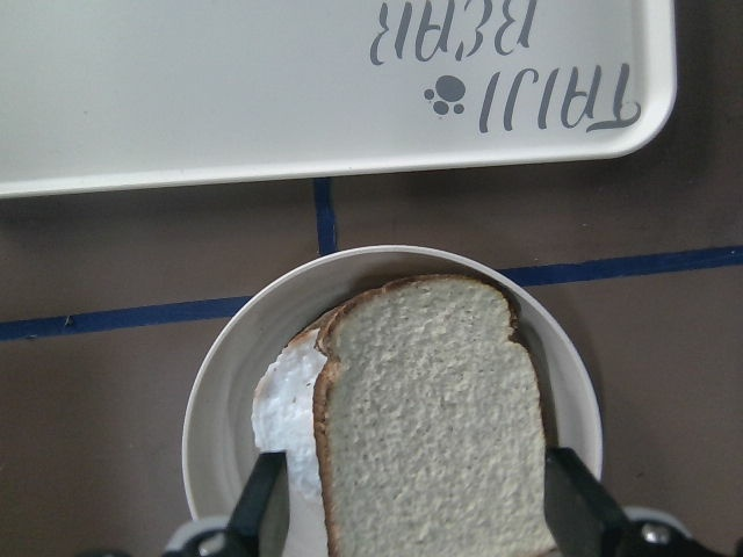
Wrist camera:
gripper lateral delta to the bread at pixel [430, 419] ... Right by 1.2cm.
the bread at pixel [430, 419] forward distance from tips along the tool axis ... 7.5cm.
